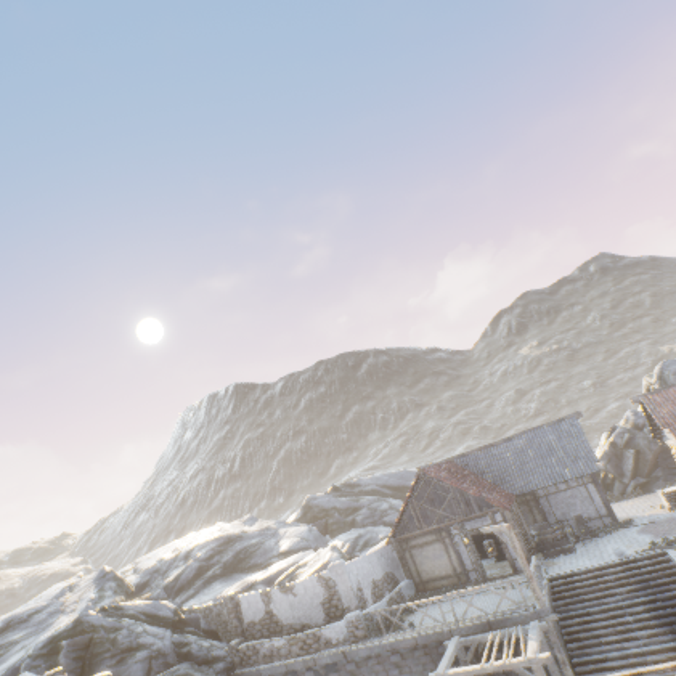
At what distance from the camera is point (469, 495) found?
82.6 feet

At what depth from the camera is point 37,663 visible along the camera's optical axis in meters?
20.8

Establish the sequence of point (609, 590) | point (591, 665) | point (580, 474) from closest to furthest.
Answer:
point (591, 665)
point (609, 590)
point (580, 474)

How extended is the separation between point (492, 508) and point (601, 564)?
188 inches

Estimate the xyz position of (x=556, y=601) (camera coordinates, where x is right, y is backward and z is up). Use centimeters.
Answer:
(860, -2099, -1080)

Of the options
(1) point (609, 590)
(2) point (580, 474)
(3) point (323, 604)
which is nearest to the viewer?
(1) point (609, 590)

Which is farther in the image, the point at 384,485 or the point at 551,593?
the point at 384,485

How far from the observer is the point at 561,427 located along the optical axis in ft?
101

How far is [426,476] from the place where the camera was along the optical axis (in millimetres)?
26038

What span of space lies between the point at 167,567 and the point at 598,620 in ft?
87.6

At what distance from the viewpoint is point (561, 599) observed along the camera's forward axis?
2094 cm

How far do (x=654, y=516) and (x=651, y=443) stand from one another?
957cm

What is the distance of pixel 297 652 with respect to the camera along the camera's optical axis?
21.1m

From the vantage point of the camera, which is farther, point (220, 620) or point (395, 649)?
point (220, 620)

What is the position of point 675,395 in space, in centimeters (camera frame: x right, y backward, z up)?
(1753, -2986, -350)

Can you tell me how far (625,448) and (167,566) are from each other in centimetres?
3271

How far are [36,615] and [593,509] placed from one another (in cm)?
3173

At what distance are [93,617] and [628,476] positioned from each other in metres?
33.8

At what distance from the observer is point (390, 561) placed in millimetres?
25756

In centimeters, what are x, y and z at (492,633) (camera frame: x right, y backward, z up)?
(528, -1787, -1053)

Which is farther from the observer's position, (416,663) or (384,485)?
(384,485)

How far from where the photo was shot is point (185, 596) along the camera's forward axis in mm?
29866

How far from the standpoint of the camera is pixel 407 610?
22880 mm
